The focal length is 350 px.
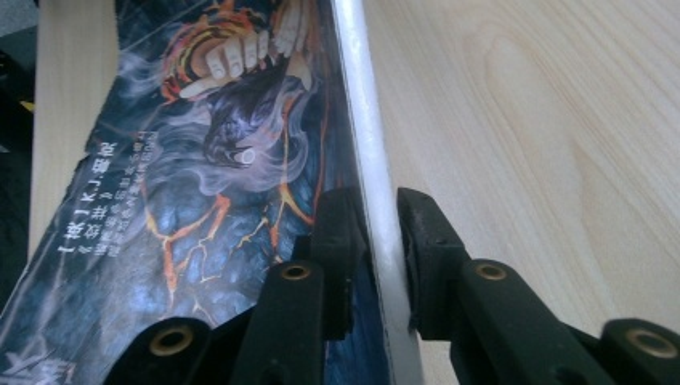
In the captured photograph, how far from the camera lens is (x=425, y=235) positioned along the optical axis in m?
0.076

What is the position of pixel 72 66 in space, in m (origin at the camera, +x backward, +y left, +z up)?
(-0.214, 0.165, 0.078)

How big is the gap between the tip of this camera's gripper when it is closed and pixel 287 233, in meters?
0.048

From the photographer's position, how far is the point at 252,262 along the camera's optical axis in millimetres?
143

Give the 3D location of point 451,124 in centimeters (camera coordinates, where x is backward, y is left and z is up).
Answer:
(-16.7, -5.4, 3.3)

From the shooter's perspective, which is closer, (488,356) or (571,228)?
(488,356)

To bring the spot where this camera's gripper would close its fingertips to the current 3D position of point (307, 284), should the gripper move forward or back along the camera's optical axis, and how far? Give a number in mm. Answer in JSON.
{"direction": "back", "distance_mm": 47}

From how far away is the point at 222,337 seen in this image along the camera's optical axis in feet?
0.197

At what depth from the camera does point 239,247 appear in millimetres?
148

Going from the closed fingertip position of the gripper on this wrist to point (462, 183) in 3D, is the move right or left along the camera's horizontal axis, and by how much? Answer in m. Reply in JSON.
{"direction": "right", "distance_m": 0.046}

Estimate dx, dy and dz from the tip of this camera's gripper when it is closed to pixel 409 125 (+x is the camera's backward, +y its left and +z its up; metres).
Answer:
(-0.057, -0.025, 0.039)

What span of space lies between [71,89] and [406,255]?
22.9cm

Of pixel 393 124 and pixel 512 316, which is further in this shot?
pixel 393 124

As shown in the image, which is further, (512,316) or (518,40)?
(518,40)

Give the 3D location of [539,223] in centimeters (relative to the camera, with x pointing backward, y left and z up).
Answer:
(-14.5, -8.4, -1.3)

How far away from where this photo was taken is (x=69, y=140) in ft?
0.629

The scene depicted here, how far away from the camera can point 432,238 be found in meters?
0.074

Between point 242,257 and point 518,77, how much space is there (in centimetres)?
15.7

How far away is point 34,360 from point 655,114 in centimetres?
27.9

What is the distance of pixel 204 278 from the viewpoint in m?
0.142

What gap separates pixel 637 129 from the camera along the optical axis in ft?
0.510

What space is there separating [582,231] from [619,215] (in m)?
0.017

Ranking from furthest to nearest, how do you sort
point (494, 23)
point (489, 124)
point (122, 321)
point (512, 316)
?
1. point (494, 23)
2. point (489, 124)
3. point (122, 321)
4. point (512, 316)

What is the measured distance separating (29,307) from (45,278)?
0.041 feet

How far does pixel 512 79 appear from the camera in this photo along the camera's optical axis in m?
0.173

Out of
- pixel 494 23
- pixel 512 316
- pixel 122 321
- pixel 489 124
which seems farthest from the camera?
pixel 494 23

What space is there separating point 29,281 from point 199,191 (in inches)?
3.29
